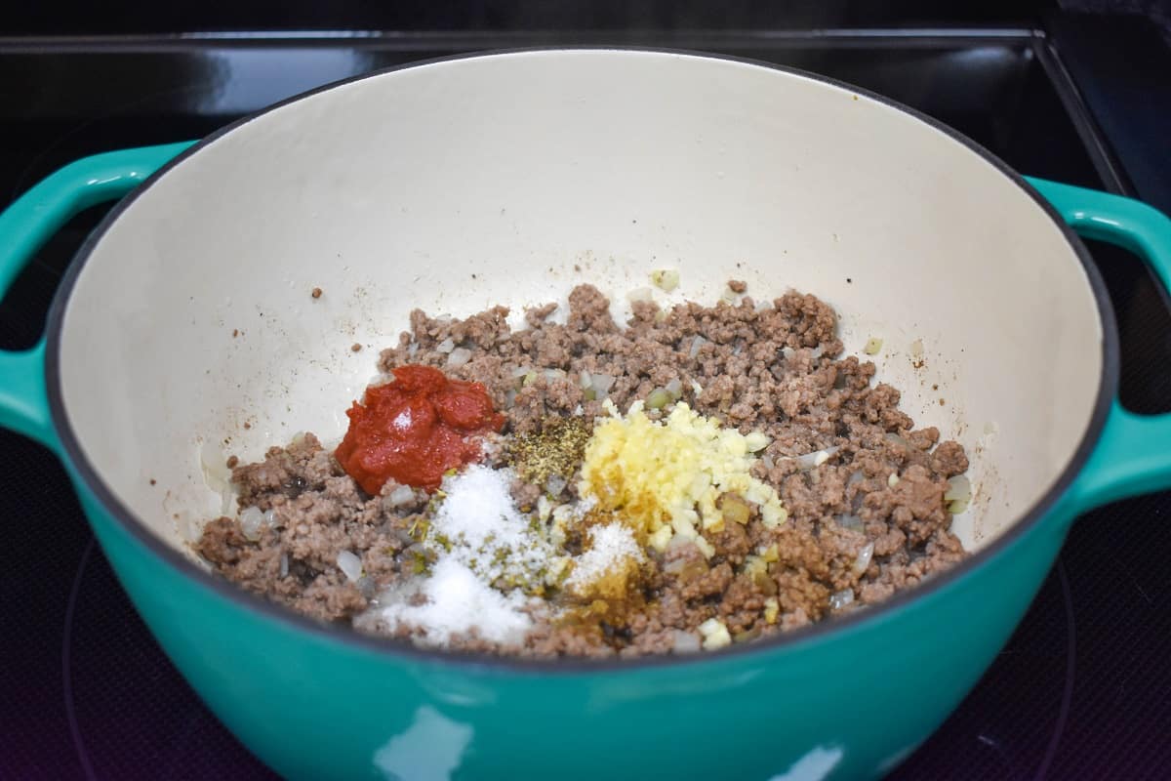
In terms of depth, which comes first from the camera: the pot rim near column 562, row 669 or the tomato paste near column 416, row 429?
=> pot rim
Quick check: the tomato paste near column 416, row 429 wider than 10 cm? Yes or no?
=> no
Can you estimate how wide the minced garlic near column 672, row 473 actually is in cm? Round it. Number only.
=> 6
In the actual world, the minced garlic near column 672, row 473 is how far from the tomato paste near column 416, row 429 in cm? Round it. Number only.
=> 8
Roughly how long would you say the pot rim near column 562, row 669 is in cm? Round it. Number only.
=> 23
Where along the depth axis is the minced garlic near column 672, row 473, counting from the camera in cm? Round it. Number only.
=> 47
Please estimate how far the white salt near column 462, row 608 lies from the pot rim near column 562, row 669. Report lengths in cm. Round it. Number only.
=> 10
